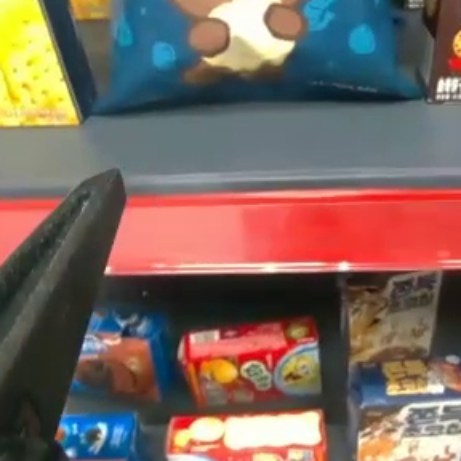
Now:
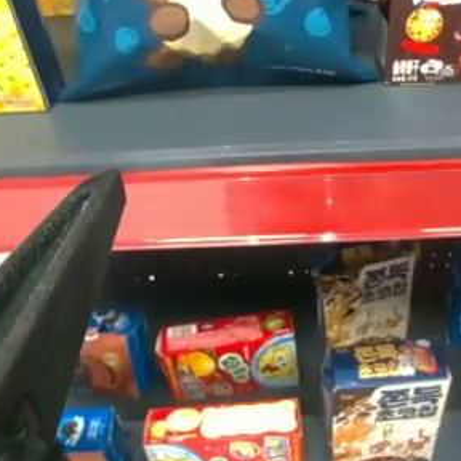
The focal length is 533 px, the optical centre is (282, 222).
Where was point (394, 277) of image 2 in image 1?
[421, 288]
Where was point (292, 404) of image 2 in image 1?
[316, 416]
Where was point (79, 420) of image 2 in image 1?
[102, 426]
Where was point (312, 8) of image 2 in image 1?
[358, 25]
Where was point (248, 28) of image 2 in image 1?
[290, 44]
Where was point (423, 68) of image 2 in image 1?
out of view
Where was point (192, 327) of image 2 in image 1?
[215, 333]
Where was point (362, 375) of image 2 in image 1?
[390, 391]
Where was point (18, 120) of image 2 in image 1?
[50, 134]
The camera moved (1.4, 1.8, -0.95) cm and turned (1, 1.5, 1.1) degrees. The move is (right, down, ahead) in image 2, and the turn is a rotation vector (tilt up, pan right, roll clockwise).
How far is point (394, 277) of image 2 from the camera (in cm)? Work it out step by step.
In image 1: (421, 288)
Lens distortion: small
Without the rotation = (421, 288) rotated by (-1, -1.5, -1.1) degrees = (408, 294)
Shift in y = 294 - 277 = 17 px
Pixels from centre = 294 - 222 = 72 px
Depth = (focal length * move down - pixels from centre * move ahead) / shift = (533 * 1.8 - 72 * (-0.95)) / 17 = (959.4 - (-68.4)) / 17 = 1027.8 / 17 = 60.5 cm
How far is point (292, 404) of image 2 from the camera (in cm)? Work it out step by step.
In image 1: (316, 416)
Lens distortion: small
Without the rotation = (316, 416) rotated by (-1, -1.5, -1.1) degrees = (306, 426)
Shift in y = 426 - 404 = 22 px
Pixels from centre = 426 - 222 = 204 px
Depth = (focal length * move down - pixels from centre * move ahead) / shift = (533 * 1.8 - 204 * (-0.95)) / 22 = (959.4 - (-193.8)) / 22 = 1153.2 / 22 = 52.4 cm
